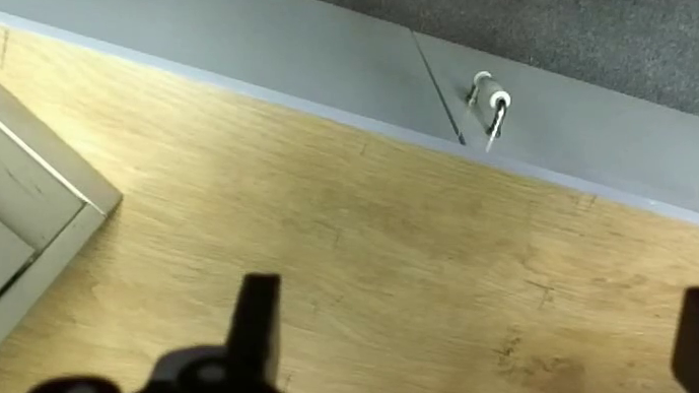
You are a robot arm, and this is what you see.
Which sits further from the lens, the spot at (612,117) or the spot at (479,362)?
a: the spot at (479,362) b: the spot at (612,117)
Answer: b
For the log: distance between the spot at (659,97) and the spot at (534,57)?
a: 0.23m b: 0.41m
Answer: a
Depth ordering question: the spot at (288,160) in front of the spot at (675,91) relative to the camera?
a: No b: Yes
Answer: b
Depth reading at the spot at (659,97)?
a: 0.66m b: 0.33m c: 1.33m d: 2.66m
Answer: c
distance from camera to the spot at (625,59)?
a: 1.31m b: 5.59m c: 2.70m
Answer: a
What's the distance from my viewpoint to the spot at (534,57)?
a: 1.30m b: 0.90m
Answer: a
